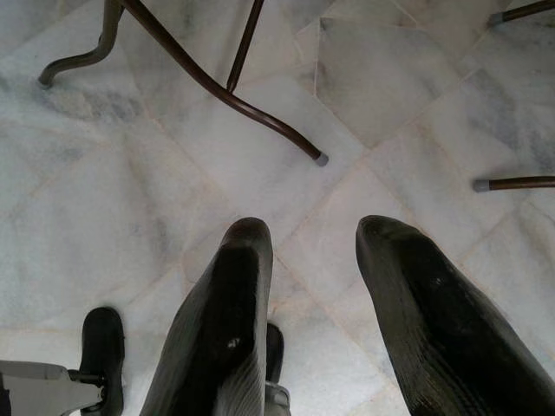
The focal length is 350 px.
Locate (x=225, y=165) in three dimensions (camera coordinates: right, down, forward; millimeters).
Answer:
(-112, -83, 740)

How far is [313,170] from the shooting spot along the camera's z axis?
74.0cm

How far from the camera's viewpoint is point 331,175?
738 mm

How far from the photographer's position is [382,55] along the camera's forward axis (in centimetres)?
83.4

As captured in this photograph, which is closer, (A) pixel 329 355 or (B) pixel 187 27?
(A) pixel 329 355

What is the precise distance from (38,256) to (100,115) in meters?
0.321

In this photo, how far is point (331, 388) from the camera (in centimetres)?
63.5

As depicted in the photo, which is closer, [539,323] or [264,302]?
[264,302]

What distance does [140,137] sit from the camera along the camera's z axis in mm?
756

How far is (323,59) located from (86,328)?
748 millimetres

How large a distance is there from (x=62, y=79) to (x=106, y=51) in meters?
0.256

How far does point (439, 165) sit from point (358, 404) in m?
0.502

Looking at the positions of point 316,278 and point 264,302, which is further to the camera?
point 316,278

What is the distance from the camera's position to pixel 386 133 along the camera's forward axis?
0.769m

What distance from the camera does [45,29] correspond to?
32.88 inches

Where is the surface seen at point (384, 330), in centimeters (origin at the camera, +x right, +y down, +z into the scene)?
(2.6, 3.1, 8.5)

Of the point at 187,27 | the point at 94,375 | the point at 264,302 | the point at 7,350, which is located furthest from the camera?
the point at 187,27

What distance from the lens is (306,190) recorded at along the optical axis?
0.729 m

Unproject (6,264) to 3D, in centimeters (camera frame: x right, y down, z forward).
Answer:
(-53.6, 11.8, 68.6)

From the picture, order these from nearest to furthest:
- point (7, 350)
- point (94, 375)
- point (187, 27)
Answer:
point (94, 375), point (7, 350), point (187, 27)

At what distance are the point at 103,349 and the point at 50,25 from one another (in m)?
0.761

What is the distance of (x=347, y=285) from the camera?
680 millimetres

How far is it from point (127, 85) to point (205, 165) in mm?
269
